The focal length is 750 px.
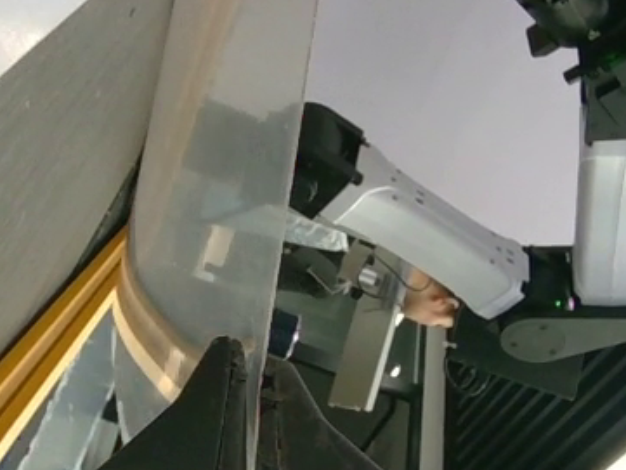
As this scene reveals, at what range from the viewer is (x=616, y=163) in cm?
54.9

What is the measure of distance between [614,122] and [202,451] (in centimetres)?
50.0

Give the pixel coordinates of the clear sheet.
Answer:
(233, 163)

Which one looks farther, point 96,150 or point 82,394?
point 82,394

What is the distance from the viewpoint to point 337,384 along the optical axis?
134.8 cm

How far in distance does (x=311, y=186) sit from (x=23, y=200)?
0.36m

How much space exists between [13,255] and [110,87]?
10.3cm

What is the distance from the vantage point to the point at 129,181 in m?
0.50

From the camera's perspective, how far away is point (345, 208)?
0.64 m

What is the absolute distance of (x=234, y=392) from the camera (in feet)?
0.36

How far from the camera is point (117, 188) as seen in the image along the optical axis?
18.71 inches

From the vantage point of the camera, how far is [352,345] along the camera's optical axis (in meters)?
1.36

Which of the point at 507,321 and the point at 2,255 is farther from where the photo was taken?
the point at 507,321

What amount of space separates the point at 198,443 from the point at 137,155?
1.419ft

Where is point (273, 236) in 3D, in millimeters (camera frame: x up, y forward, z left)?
(0, 137, 8)

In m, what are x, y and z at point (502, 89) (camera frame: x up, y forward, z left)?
(0.174, 0.923, -0.226)

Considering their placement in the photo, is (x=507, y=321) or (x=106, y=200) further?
(x=507, y=321)

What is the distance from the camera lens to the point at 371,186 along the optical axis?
2.092 feet
